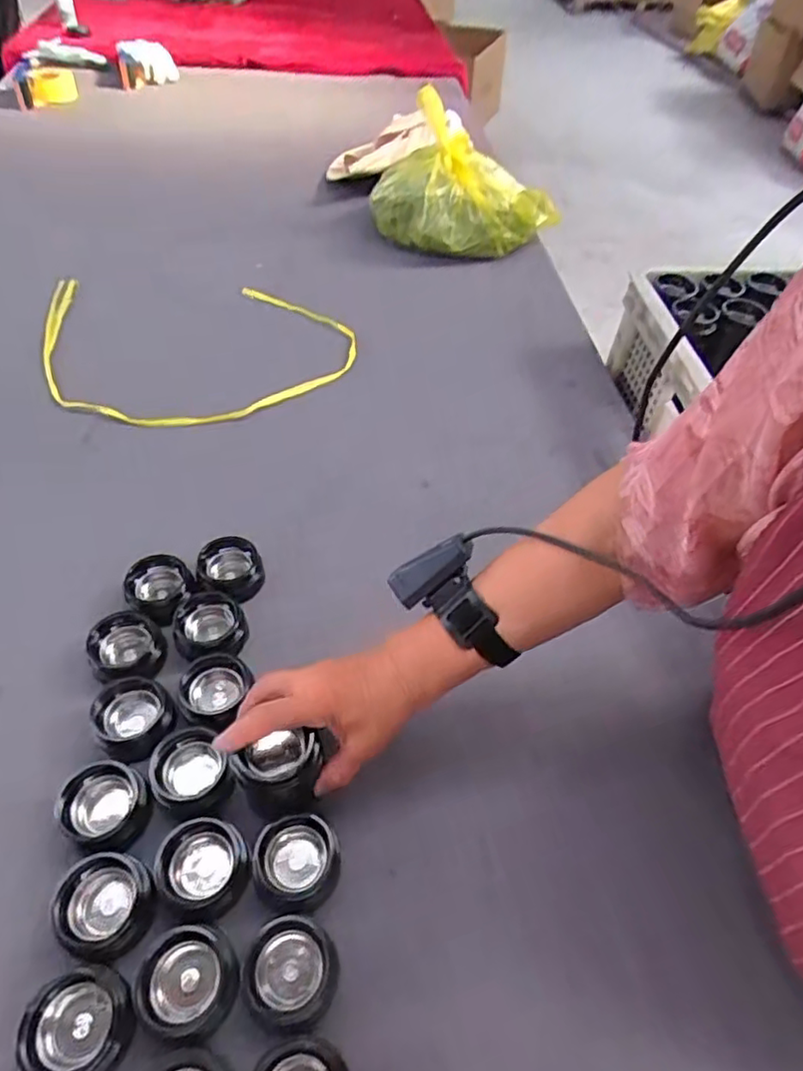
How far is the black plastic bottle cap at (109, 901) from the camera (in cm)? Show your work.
Endpoints: (103, 853), (103, 963)
Real size: about 8.0 cm
Size in pixels = 963 - 853 = 110 px
Focal length: about 630 px
Distance = focal length * real size / size in pixels = 630 * 8.0 / 110 = 45.8 cm
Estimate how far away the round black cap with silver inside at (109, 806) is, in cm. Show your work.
Endpoints: (56, 806), (151, 806)
Real size: about 7.6 cm
Size in pixels = 151 - 56 = 95 px
Distance = focal length * real size / size in pixels = 630 * 7.6 / 95 = 50.4 cm
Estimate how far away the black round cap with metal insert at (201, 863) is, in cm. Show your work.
Endpoints: (201, 818), (201, 921)
Real size: about 7.8 cm
Size in pixels = 921 - 818 = 103 px
Distance = focal length * real size / size in pixels = 630 * 7.8 / 103 = 47.7 cm
